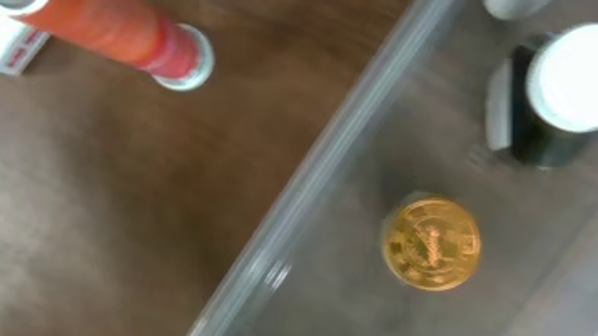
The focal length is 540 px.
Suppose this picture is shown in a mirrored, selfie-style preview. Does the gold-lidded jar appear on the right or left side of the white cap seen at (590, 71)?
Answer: right
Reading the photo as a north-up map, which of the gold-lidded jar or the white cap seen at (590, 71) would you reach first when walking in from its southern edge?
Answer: the gold-lidded jar
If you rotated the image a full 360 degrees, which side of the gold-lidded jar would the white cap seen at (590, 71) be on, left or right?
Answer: right
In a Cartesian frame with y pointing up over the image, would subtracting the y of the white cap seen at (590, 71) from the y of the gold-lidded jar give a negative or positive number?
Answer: negative
